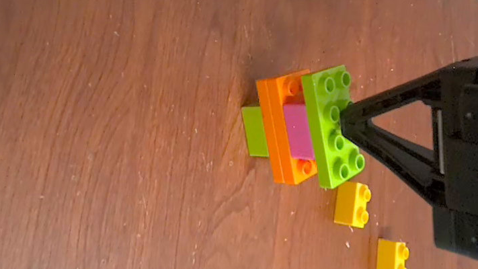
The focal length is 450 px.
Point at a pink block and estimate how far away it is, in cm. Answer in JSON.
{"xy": [294, 112], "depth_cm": 28.0}
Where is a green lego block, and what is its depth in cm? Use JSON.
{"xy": [325, 87], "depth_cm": 27.4}
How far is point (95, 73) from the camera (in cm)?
23.9
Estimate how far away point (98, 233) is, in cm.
23.4
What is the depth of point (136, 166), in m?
0.251
